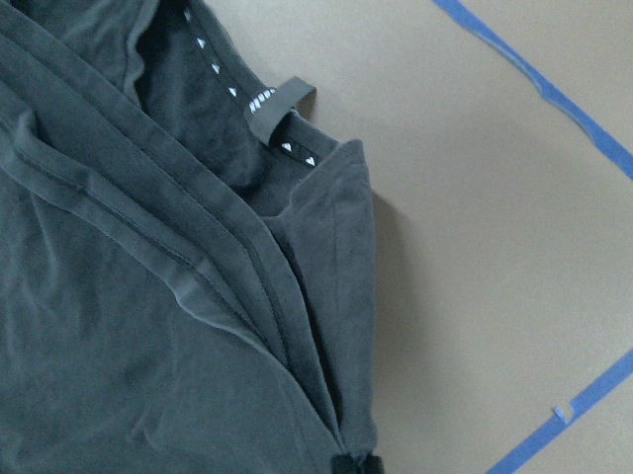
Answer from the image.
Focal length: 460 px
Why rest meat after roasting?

Resting helps the meat keep its juices when it is cut.

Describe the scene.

A dark grey piece of fabric, apparently a garment, lies in folds on a pale surface marked with strips of blue tape. A small tab and a strip with white triangles show near the top, and dark gripper tips are at the bottom edge by the fabric.

What's the camera depth reading for pixel (x=274, y=54)?

Somewhere near 300 mm.

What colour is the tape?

The tape is blue.

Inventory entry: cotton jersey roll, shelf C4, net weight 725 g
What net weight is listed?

The listed net weight is 725 g.

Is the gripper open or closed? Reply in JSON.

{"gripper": "closed"}

Pixel (x=390, y=274) — depth?

Close to 287 mm.

Tell me the distance between the camera and the small loop label at (x=279, y=104).

I'd say 282 mm.

i need the depth for pixel (x=192, y=439)

Approximately 292 mm.

